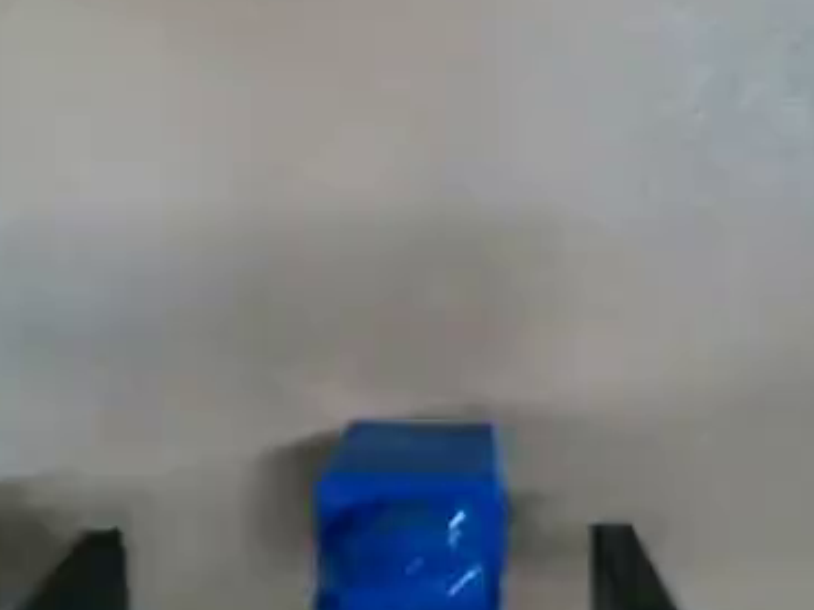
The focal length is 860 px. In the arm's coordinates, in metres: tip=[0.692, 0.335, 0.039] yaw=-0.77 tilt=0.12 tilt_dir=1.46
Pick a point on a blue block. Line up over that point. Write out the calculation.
Blue block: at (413, 504)
Going straight down, the gripper lands at: (366, 537)
Offset right in the image ≈ 0.010 m
Offset up in the image ≈ 0.011 m
Image right, in the arm's axes = (cos(yaw), sin(yaw)) = (cos(-0.77), sin(-0.77)) = (0.718, -0.696)
Image up, in the arm's axes = (-sin(yaw), cos(yaw)) = (0.696, 0.718)
Move = offset right · image right + offset up · image up = 0.010 · (0.718, -0.696) + 0.011 · (0.696, 0.718) = (0.015, 0.001) m
New position = tip + move = (0.692, 0.335) + (0.015, 0.001) = (0.707, 0.336) m
Length of the move = √(0.015² + 0.001²) = 0.015 m
Lined up to begin with (within 0.02 m)? 0.015 < 0.02, so yes
